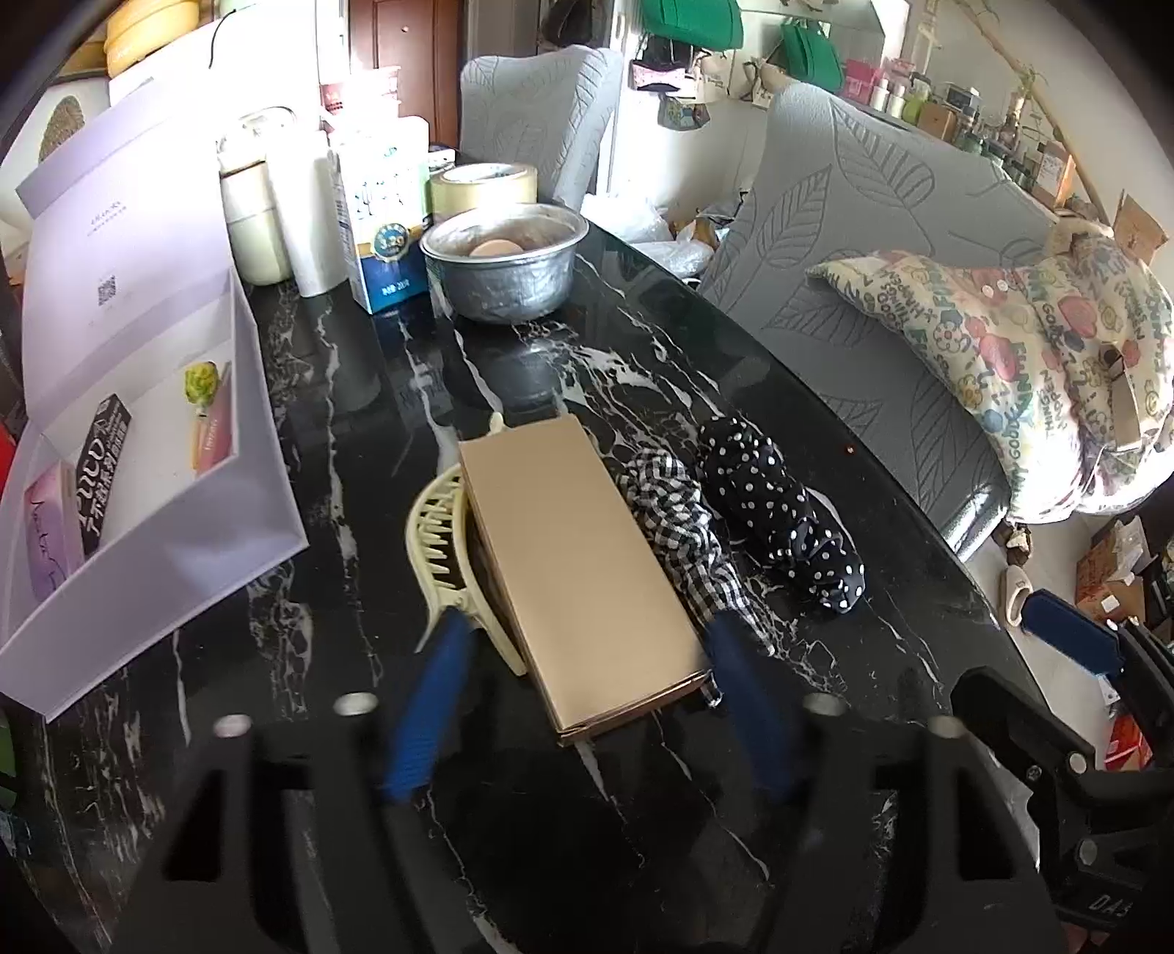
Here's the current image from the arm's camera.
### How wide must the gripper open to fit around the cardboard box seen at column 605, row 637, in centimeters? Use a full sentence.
In reality, the cardboard box seen at column 605, row 637 is 4.4 centimeters wide.

